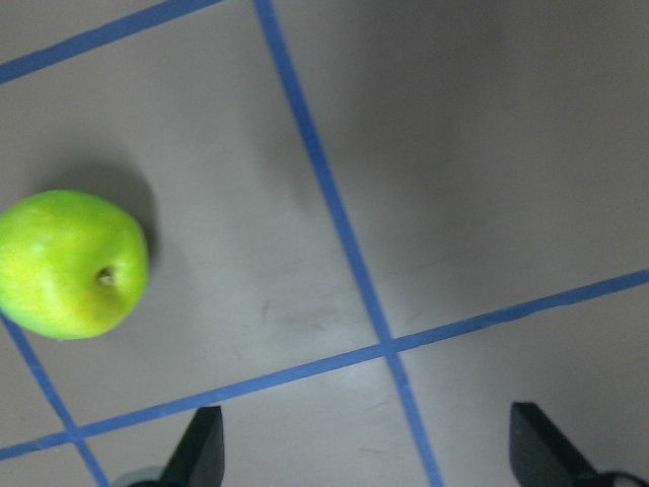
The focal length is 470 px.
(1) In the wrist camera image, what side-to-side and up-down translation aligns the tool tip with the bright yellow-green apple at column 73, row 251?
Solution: 14.5 centimeters left, 4.5 centimeters up
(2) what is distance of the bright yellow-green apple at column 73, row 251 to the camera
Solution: 24.6 centimeters
